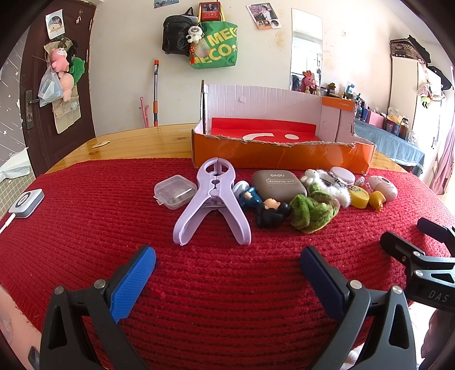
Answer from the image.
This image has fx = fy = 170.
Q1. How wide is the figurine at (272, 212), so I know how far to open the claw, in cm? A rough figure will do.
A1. 3 cm

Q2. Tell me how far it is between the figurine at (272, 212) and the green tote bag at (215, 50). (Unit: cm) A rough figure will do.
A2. 122 cm

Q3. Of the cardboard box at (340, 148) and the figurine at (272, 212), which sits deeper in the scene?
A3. the cardboard box

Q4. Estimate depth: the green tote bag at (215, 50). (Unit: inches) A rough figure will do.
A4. 33 in

